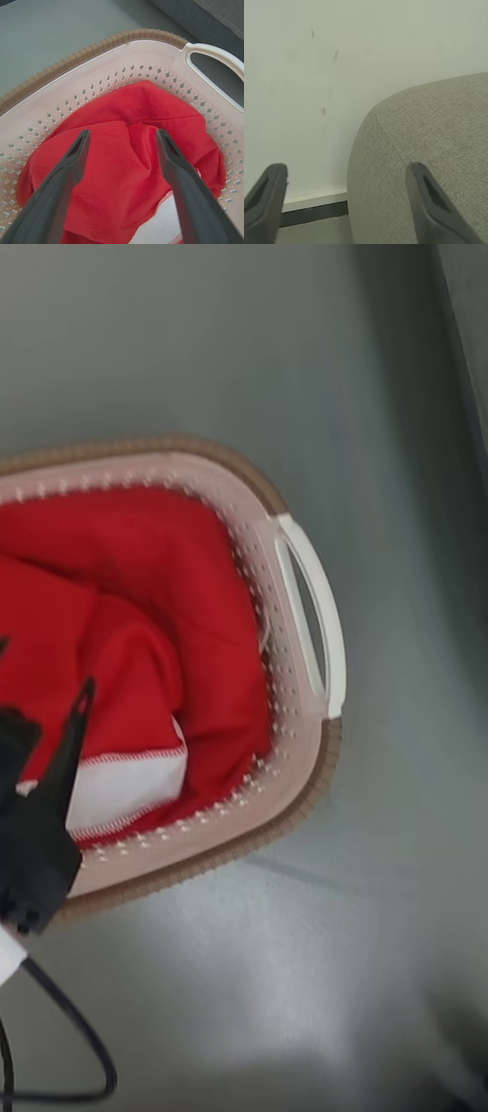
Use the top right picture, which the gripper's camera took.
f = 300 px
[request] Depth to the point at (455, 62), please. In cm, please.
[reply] ~52.3 cm
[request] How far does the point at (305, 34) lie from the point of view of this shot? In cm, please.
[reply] ~45.0 cm
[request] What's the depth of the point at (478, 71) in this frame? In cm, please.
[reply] ~54.0 cm
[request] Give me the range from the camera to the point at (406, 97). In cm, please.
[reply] ~34.6 cm
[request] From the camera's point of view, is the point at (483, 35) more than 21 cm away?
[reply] yep
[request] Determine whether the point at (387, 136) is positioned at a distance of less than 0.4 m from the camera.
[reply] yep
